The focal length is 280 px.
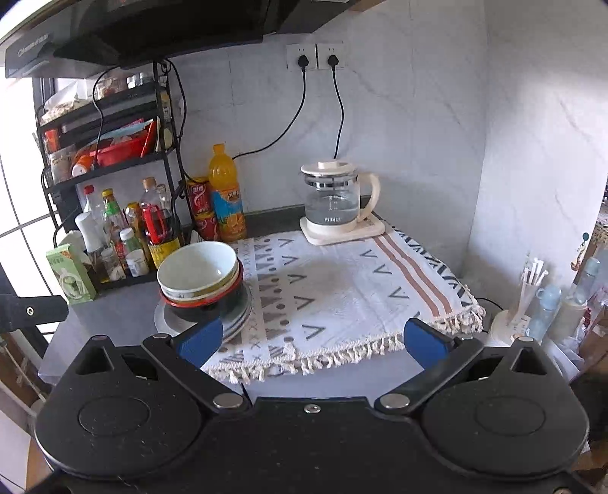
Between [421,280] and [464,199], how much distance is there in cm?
67.5

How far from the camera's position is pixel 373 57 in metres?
0.695

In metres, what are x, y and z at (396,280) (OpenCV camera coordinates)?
(0.183, 0.062, 0.600)

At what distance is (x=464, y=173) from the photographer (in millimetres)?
994

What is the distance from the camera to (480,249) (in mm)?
1116

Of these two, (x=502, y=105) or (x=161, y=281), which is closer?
(x=161, y=281)

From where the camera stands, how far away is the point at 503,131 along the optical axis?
32.94 inches

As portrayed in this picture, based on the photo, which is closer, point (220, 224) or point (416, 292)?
point (416, 292)

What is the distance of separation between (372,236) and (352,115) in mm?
373

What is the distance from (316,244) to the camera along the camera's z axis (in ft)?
2.402

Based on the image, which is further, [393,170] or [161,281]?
[393,170]

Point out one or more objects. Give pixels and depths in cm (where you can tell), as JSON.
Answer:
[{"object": "patterned cloth", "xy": [341, 296], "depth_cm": 56.8}, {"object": "glass kettle", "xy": [336, 201]}, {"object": "orange drink bottle", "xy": [226, 194], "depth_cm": 71.4}]

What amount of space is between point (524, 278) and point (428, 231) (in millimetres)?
480

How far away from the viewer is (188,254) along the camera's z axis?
51.6cm

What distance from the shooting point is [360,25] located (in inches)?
24.88

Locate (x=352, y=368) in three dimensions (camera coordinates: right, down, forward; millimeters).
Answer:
(84, 248, 566)

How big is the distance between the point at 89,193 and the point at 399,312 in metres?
0.853

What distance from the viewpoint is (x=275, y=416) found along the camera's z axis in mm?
52
